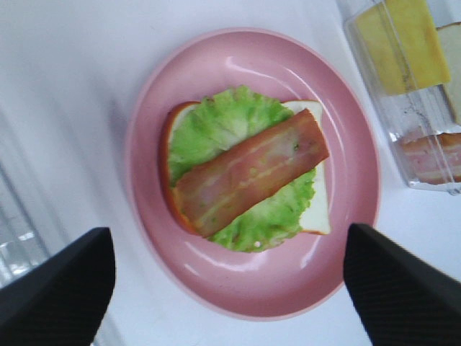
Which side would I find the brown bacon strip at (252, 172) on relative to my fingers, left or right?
right

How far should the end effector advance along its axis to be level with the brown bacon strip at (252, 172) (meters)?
approximately 0.126 meters

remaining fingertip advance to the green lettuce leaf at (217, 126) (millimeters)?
approximately 138 millimeters

